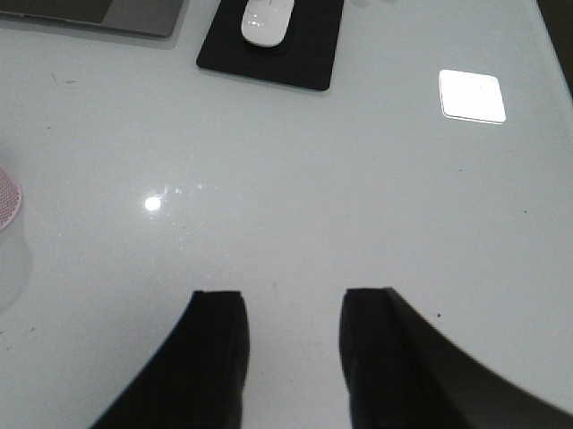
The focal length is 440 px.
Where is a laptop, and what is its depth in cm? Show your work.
Position in the image: (141, 17)
Edges: (21, 18), (176, 18)
Span in the image = 176 − 21 = 155 px
Actual span ≈ 18.7 cm
Distance from the camera = focal length × actual span / span in the image = 440 × 18.7 / 155 = 53.1 cm
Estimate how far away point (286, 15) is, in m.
0.566
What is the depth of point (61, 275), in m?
0.386
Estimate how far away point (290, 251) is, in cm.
41.8
